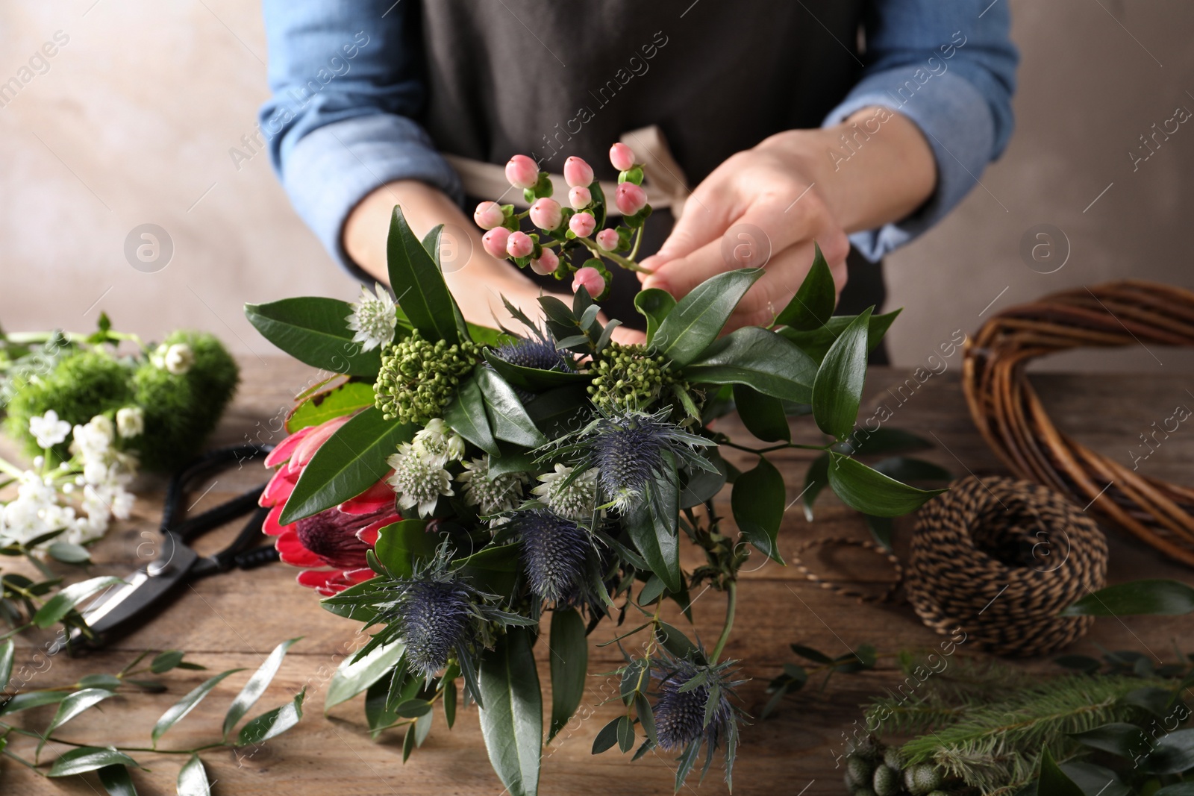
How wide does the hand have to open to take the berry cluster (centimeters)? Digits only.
6.9

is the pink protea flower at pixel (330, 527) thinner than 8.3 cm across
Yes

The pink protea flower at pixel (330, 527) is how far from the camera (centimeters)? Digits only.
40.8

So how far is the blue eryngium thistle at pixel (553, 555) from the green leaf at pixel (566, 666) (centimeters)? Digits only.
6.9

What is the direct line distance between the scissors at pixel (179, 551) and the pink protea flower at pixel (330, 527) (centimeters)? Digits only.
20.3

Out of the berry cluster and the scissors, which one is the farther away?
scissors

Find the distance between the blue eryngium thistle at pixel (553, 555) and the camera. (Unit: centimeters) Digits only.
37.5

